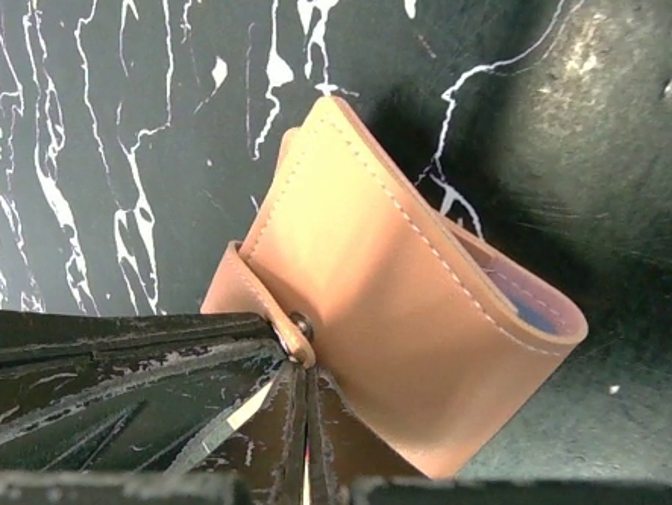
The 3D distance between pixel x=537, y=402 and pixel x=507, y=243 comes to 1.4 in.
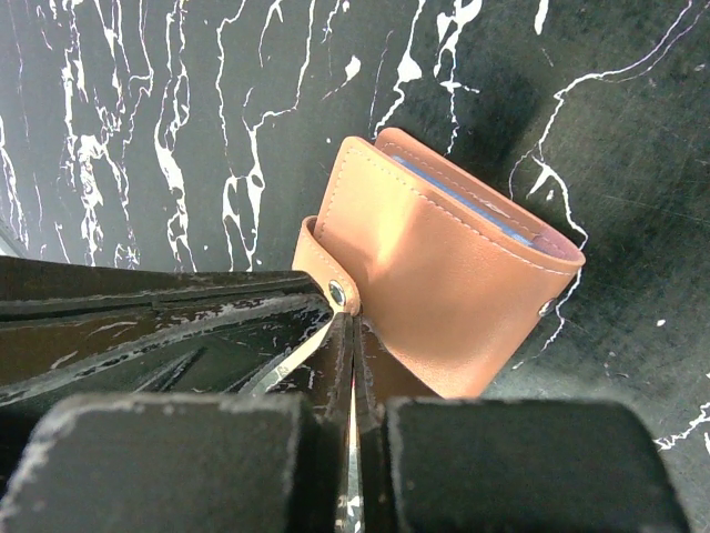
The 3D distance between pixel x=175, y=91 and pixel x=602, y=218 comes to 7.3 in.
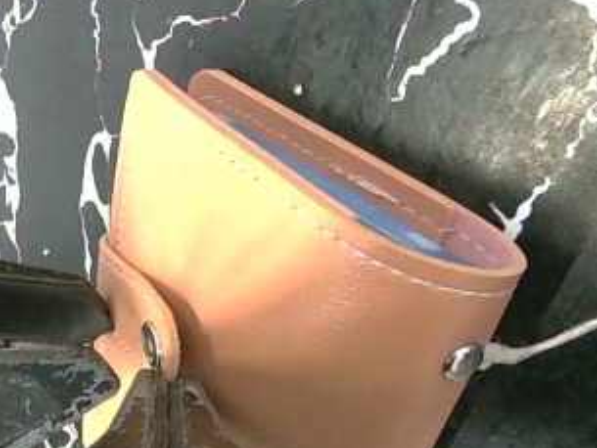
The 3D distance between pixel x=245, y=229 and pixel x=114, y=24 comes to 2.6 in.
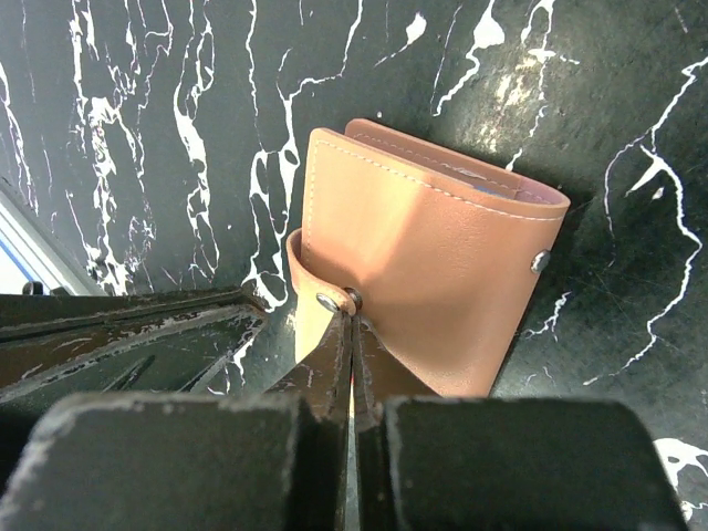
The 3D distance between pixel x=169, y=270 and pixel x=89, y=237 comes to 4.1 in.
